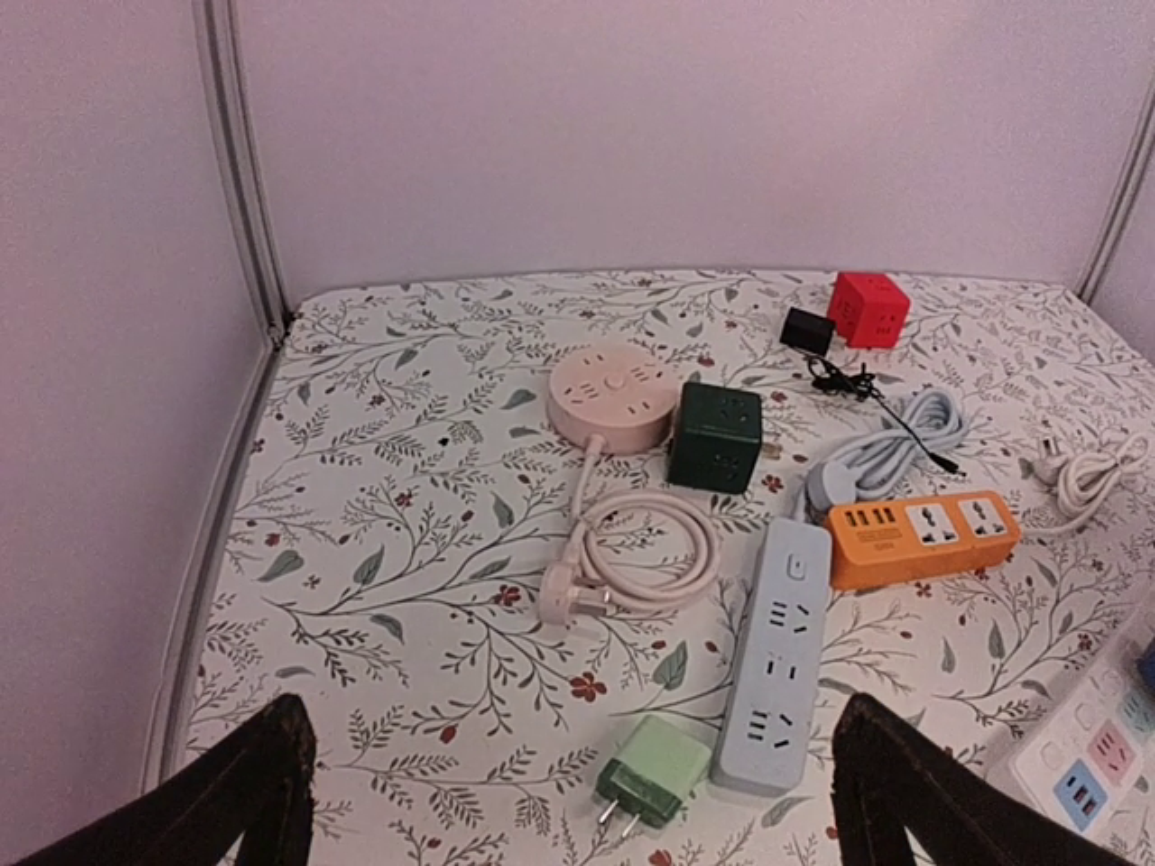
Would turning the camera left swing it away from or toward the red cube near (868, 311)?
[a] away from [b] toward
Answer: [a]
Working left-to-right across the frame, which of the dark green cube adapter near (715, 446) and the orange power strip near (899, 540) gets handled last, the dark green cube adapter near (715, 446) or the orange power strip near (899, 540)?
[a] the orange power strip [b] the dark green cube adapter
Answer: [a]
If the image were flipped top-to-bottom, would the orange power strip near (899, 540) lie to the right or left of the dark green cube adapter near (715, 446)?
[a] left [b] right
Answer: [b]
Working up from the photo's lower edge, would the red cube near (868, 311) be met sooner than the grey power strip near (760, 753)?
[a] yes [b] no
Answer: [b]
